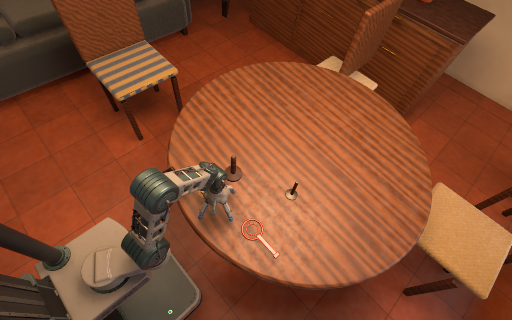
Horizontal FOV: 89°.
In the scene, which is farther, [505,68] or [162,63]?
[505,68]

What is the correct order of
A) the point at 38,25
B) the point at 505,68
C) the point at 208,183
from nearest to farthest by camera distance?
1. the point at 208,183
2. the point at 38,25
3. the point at 505,68

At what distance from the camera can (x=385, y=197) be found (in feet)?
4.305

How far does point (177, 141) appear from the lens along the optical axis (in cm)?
138.6

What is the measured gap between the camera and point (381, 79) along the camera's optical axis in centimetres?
246.1

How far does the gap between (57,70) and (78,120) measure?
534 mm

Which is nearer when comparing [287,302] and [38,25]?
[287,302]

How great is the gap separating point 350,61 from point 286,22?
1.318 m

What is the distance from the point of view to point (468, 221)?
1520 millimetres

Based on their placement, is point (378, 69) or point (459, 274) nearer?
point (459, 274)

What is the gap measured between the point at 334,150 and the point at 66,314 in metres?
1.332

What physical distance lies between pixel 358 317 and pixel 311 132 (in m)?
1.222

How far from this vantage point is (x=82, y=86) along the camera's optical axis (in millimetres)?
2530

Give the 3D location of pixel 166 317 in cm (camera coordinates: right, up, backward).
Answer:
(-46.9, -82.6, -137.4)

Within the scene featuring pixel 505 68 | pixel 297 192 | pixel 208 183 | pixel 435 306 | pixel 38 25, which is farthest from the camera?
pixel 505 68

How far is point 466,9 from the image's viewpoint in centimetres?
210.0

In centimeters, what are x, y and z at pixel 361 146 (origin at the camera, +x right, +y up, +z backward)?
(59.4, 7.6, -147.5)

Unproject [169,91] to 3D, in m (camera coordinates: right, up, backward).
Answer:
(-0.856, 0.678, -2.593)

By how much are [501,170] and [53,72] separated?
4.196 metres

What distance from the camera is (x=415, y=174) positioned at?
1404 millimetres

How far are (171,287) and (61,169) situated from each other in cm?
136.2

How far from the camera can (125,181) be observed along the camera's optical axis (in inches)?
80.21

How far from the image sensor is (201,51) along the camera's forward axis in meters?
2.970
